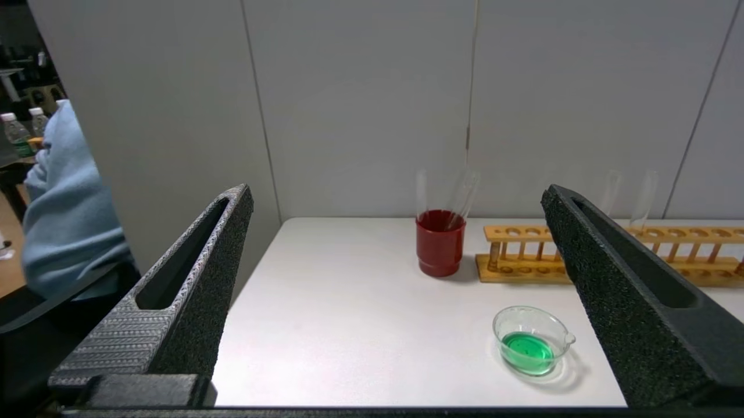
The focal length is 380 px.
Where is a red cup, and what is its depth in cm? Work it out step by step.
Pixel: (437, 241)
Edges: (441, 209), (441, 276)
Size in the image = 276 − 209 = 67 px
Actual size ≈ 11.2 cm
Distance from the camera = focal length × actual size / size in the image = 380 × 11.2 / 67 = 63.5 cm
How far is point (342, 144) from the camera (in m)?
0.76
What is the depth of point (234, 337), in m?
0.52
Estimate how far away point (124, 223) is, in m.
0.91
